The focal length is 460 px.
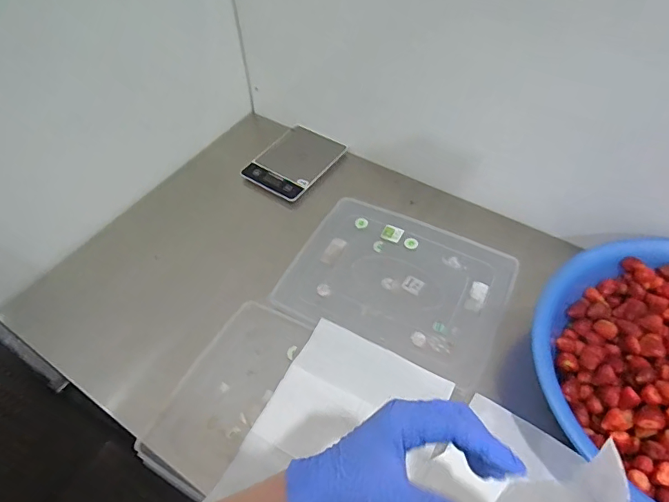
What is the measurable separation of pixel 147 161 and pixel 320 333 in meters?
0.49

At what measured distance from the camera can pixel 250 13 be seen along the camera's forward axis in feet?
2.98

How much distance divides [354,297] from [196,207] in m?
0.35

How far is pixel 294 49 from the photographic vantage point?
39.56 inches

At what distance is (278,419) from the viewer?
630 millimetres

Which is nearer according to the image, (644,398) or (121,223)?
(644,398)

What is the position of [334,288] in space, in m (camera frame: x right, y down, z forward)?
(0.001, 0.064, 0.781)

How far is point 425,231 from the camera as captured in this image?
84.4cm

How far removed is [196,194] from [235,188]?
0.254ft

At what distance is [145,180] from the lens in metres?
0.91

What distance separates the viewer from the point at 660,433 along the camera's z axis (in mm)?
556

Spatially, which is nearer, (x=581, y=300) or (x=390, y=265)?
(x=581, y=300)

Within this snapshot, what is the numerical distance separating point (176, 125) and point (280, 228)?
30.2 cm

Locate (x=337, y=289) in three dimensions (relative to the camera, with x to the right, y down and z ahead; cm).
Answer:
(0.5, 6.5, 78.0)

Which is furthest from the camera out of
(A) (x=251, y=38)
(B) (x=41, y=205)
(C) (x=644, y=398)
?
(A) (x=251, y=38)

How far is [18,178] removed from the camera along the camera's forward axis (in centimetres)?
68.1

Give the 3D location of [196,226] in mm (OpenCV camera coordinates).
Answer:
(-258, -46, 865)

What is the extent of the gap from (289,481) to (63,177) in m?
0.66

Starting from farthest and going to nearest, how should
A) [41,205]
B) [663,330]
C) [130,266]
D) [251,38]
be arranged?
[251,38]
[130,266]
[41,205]
[663,330]

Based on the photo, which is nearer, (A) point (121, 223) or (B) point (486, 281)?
(B) point (486, 281)

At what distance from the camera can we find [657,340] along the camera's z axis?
23.92 inches

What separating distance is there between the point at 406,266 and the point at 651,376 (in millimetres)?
376

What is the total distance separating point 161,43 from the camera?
779mm
